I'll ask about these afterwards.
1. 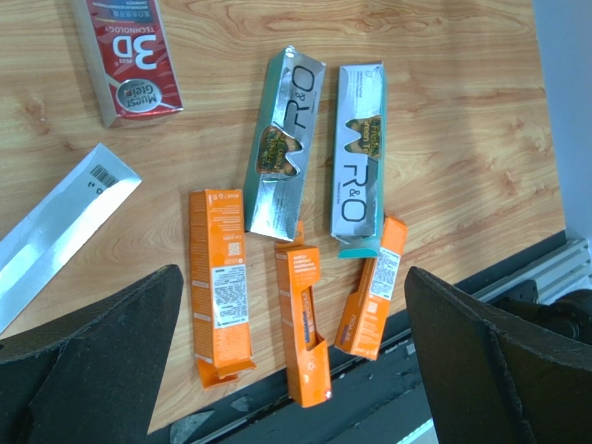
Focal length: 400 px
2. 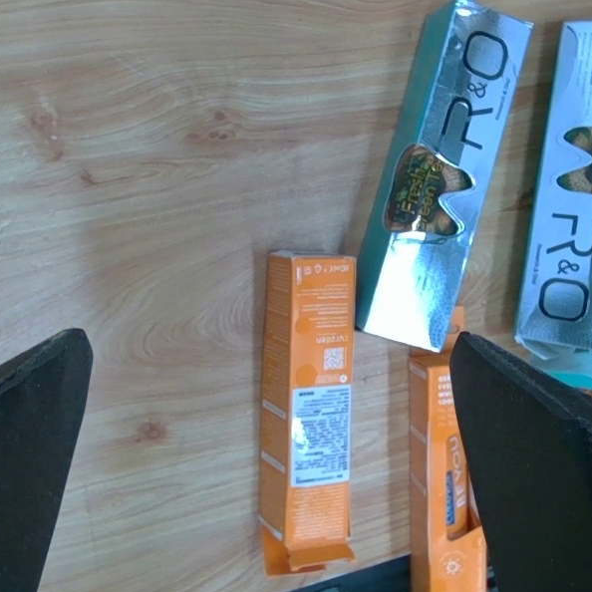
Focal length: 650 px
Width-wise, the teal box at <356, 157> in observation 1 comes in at 0.053 m.
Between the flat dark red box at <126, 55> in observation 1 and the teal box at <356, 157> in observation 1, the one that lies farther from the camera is the teal box.
